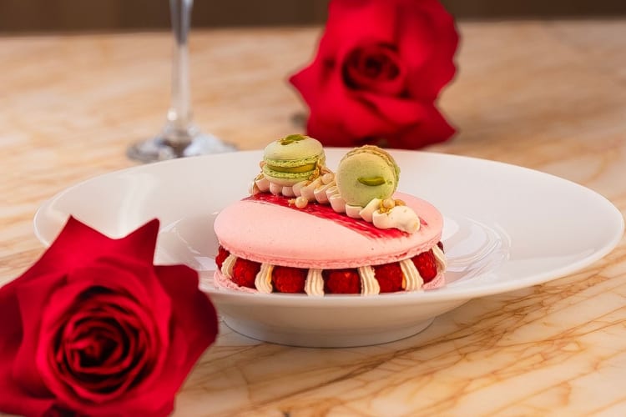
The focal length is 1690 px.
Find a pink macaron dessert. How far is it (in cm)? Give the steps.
Location: (329, 227)
Endpoints: (215, 222), (441, 233)
Apparent size = sqrt((441 - 215)^2 + (233 - 222)^2) = 226 px
Physical size ≈ 9.3 cm
Distance = focal length * physical size / apparent size = 1690 * 9.3 / 226 = 69.5 cm
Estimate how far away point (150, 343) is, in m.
0.597
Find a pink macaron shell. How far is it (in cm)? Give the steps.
Location: (319, 236)
Endpoints: (215, 233), (439, 239)
Apparent size = sqrt((439 - 215)^2 + (239 - 233)^2) = 224 px
Physical size ≈ 9.1 cm
Distance = focal length * physical size / apparent size = 1690 * 9.1 / 224 = 68.7 cm
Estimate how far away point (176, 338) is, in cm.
60.3
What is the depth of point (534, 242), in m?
0.748
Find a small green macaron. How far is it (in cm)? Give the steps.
Location: (366, 175)
Endpoints: (338, 188), (395, 163)
Apparent size = sqrt((395 - 338)^2 + (188 - 163)^2) = 62 px
Physical size ≈ 2.5 cm
Distance = focal length * physical size / apparent size = 1690 * 2.5 / 62 = 68.1 cm
